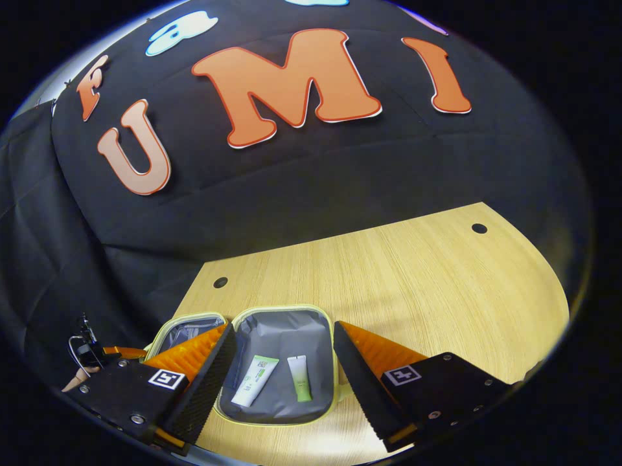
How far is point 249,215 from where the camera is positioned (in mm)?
556

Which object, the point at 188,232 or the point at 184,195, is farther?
the point at 188,232

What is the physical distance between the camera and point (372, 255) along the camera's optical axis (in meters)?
0.536

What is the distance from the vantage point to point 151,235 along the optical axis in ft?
1.854

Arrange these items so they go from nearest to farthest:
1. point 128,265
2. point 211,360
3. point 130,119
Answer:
point 211,360, point 130,119, point 128,265

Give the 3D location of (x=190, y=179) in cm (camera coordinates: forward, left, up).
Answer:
(46.0, 30.7, 16.3)

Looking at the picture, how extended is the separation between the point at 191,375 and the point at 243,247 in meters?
0.587

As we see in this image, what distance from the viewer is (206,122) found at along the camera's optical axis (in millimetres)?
371

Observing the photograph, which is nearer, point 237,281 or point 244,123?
point 244,123

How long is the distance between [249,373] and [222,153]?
21.21 inches

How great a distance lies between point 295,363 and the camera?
30.7cm

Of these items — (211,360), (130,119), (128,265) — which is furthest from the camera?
(128,265)

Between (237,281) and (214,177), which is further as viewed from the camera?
(237,281)

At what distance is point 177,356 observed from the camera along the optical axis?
0.082m

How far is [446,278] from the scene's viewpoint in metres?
0.396

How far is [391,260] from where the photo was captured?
19.70 inches

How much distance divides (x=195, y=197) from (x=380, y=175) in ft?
1.623

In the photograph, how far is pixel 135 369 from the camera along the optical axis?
50 mm

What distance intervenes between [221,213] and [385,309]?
1.630 feet

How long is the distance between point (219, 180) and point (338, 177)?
0.299 metres

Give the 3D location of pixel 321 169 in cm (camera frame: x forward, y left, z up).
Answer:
(48.1, -2.8, 17.2)

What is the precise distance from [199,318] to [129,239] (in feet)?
1.606

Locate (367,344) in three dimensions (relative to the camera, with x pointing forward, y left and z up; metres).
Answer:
(0.112, -0.039, -0.079)
